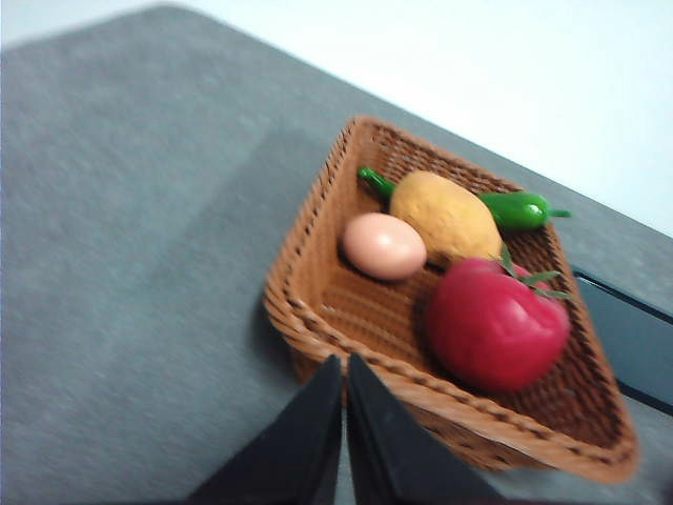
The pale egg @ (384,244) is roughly 0.043 m across.
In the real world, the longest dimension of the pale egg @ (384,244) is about 0.061 m.
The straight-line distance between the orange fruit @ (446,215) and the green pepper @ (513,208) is 0.086 m.
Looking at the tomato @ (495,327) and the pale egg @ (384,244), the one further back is the pale egg.
